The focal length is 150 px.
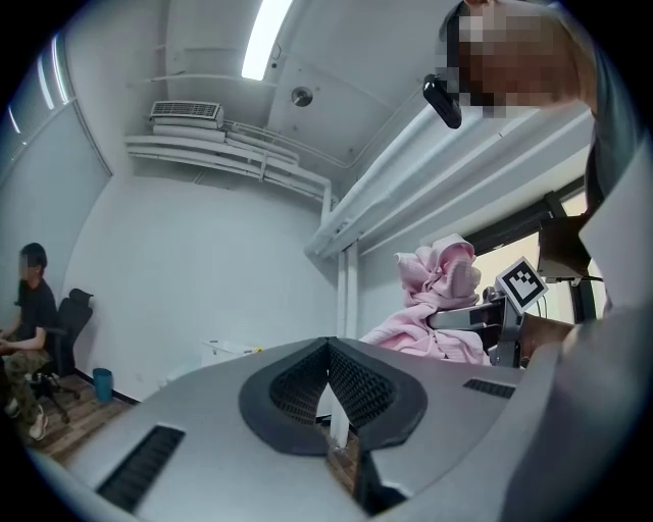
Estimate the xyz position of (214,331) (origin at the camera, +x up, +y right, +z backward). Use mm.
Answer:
(-629, -1028, -1144)

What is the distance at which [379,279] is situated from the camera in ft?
4.366

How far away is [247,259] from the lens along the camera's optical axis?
4.824 ft

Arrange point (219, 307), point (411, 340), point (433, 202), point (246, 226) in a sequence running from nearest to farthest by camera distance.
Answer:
point (411, 340) → point (433, 202) → point (219, 307) → point (246, 226)

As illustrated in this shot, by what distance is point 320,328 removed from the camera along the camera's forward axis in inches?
64.06

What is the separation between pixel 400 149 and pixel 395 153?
34mm

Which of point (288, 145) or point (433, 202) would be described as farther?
point (288, 145)

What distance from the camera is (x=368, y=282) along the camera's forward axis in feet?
4.722

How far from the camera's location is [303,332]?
5.018 feet

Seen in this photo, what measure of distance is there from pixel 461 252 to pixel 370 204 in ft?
3.207

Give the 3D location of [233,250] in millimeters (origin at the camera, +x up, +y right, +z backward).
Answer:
(127, -968, -1424)

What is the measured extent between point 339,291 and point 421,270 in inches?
52.62

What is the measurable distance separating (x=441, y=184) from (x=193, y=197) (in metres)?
2.346

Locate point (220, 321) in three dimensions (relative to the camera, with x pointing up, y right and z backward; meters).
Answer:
(-0.543, -0.984, -1.198)

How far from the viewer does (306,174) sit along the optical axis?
1.545 meters

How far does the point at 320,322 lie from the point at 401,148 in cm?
167.6

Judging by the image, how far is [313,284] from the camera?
1735 mm

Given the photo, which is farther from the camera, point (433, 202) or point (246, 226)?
point (246, 226)

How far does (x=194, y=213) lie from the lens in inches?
51.36

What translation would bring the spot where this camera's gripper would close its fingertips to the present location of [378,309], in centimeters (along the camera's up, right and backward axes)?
(-35.1, 42.3, -115.5)

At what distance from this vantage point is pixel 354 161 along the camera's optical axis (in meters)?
1.726

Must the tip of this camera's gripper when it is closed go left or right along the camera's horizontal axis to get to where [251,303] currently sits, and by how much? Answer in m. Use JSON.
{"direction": "left", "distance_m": 0.749}

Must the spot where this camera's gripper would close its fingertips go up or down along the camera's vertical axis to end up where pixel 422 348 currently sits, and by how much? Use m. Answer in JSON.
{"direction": "down", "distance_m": 0.064}

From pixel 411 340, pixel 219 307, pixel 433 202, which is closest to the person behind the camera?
pixel 411 340

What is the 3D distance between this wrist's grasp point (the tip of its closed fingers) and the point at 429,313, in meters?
0.176
